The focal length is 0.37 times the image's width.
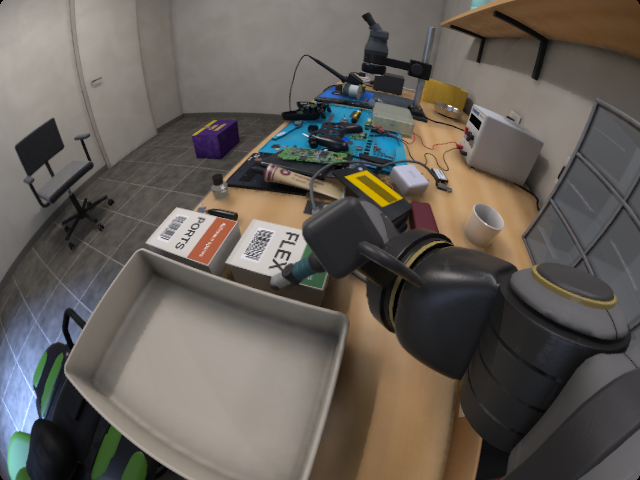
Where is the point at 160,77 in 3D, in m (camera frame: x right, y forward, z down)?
(-2.071, 2.115, -2.110)

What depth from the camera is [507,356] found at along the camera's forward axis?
5.3cm

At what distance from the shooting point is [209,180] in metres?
1.692

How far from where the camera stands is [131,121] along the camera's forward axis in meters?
1.954

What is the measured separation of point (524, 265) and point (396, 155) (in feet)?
1.124

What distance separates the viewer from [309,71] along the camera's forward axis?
215.8 centimetres

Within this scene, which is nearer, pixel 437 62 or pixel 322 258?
pixel 322 258

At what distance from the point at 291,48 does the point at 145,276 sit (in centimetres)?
274.3

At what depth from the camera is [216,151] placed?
1.866 metres

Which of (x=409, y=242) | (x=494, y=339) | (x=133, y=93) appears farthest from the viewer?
(x=133, y=93)

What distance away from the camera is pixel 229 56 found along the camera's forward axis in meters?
2.138

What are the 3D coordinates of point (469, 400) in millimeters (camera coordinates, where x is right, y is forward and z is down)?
(58, 65, 62)

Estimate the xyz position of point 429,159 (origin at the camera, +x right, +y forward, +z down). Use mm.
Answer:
(262, 510, -192)

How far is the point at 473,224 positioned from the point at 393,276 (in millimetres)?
282

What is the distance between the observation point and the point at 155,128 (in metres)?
2.385

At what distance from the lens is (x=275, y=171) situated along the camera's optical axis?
0.364m

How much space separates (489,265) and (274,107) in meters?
3.020

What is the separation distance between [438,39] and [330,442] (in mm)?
2791

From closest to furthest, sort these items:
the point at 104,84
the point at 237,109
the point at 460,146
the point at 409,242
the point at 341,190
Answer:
the point at 409,242
the point at 341,190
the point at 460,146
the point at 104,84
the point at 237,109

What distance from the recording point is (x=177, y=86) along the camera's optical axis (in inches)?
97.40

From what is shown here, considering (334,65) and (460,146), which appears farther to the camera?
(334,65)

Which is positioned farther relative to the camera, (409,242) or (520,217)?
(520,217)

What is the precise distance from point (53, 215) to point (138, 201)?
1197mm
